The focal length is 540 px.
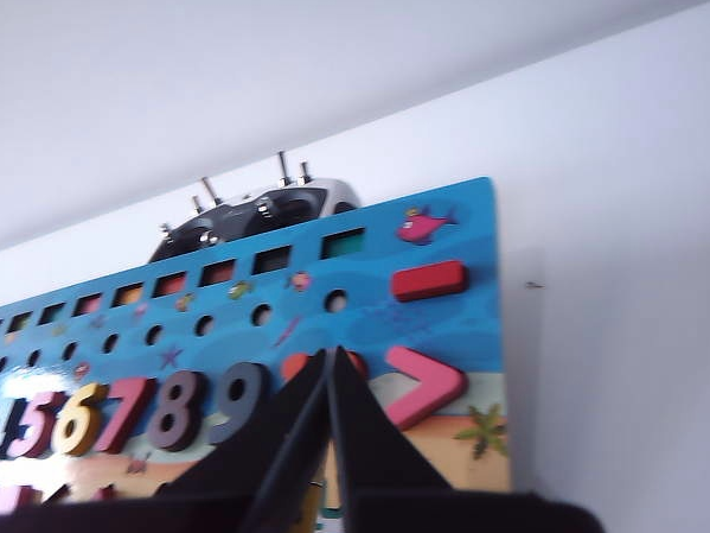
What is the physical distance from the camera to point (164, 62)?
0.58m

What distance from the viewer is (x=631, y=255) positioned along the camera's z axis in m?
0.26

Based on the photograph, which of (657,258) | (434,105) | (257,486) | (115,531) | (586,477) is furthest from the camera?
(434,105)

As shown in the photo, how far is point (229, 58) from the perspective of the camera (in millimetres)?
565

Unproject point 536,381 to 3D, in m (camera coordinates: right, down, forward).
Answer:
(0.079, 0.050, 0.234)

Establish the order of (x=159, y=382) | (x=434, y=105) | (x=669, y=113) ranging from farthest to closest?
(x=434, y=105) > (x=669, y=113) > (x=159, y=382)

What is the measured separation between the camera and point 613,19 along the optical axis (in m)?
0.47

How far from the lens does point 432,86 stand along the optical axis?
545 millimetres

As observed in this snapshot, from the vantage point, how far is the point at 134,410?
283 millimetres

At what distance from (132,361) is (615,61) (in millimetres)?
406

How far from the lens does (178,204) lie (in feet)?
2.08

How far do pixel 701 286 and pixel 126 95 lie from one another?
603 millimetres

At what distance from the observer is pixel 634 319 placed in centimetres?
23.5

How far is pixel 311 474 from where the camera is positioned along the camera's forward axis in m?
0.11

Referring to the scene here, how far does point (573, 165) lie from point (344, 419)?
29.4 cm

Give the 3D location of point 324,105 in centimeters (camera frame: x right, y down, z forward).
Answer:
(-3.3, -17.4, 58.7)

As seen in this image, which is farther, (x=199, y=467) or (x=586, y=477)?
(x=586, y=477)

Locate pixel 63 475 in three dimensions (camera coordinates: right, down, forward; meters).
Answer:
(-0.157, 0.113, 0.294)

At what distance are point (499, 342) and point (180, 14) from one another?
488 millimetres

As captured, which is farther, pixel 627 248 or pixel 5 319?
pixel 5 319

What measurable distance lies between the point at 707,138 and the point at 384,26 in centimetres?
31.0

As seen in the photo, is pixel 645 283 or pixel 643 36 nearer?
pixel 645 283

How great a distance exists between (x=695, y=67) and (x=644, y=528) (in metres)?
0.32
